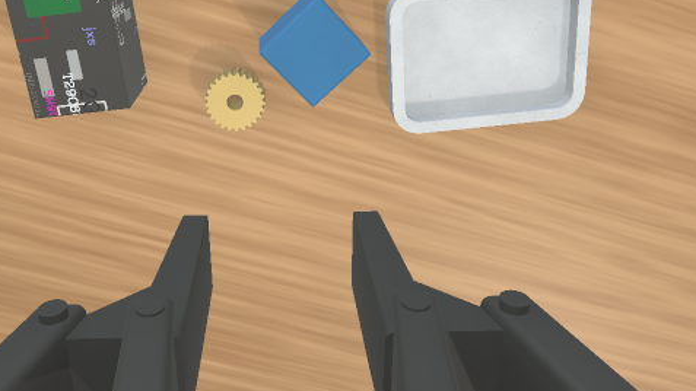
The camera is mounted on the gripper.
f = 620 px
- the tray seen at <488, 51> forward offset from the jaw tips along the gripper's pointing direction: 22.1 cm
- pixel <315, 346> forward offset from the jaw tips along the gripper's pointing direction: 22.2 cm
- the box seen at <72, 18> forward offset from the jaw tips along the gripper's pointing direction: 17.0 cm
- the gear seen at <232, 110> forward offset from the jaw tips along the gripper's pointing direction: 20.7 cm
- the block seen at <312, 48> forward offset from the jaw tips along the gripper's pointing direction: 18.3 cm
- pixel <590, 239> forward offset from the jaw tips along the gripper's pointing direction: 22.5 cm
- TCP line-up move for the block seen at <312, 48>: Right: 1.8 cm, up: 0.6 cm
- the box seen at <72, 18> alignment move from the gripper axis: Left: 9.4 cm, up: 2.3 cm
